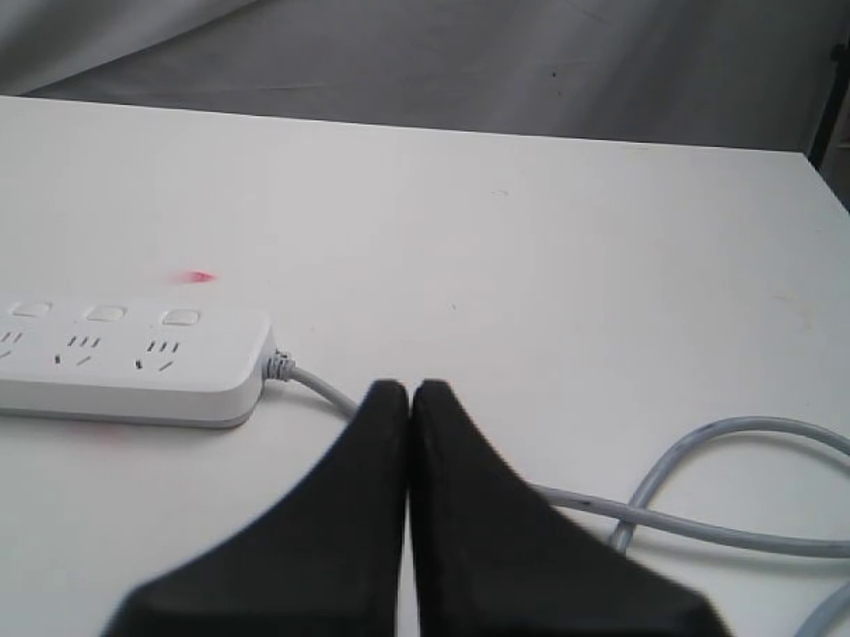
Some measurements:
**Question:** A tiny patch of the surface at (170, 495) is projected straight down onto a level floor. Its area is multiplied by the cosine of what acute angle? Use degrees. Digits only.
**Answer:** 0

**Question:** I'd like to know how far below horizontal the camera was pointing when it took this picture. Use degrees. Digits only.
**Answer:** 38

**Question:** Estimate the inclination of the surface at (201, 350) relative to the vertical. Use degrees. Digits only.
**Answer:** 89

